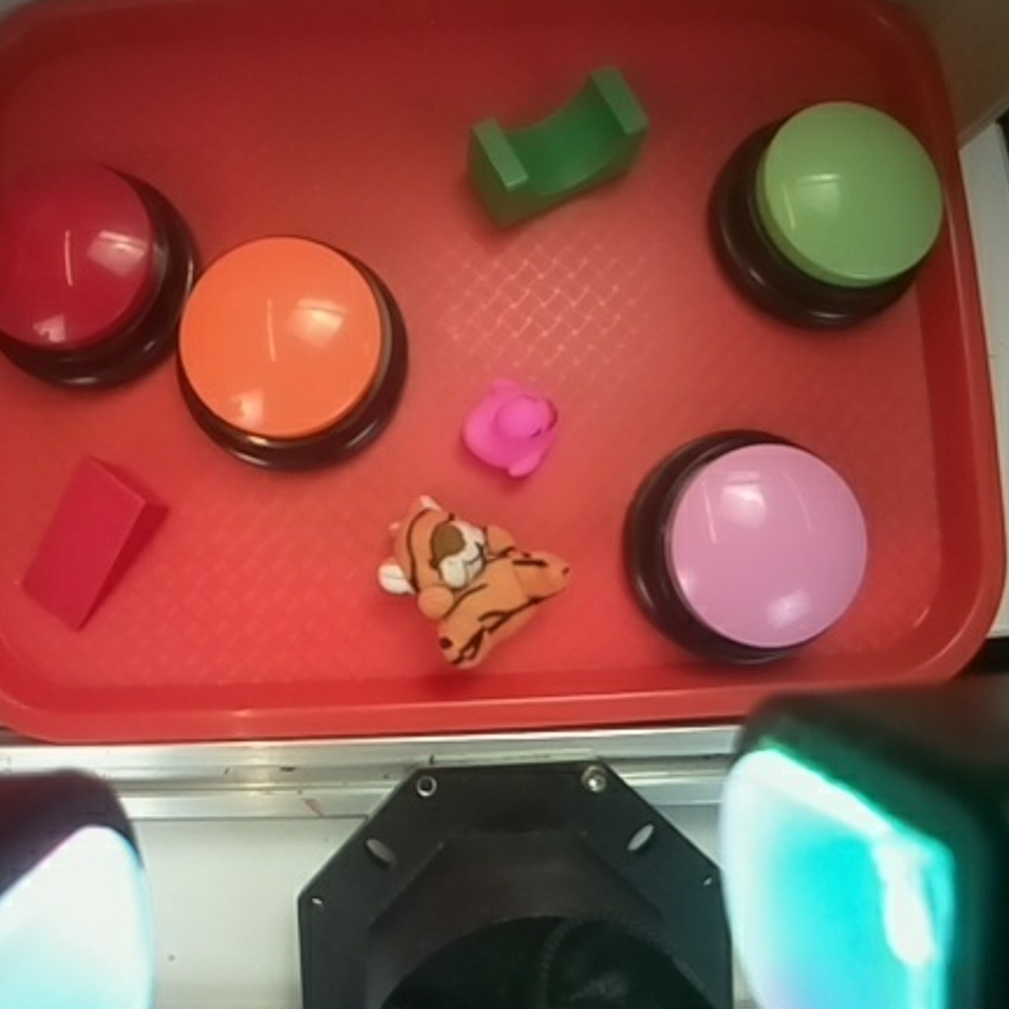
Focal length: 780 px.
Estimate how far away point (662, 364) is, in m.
0.31
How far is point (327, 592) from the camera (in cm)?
29.7
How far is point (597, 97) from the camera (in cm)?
28.9
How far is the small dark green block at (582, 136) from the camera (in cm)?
28.9
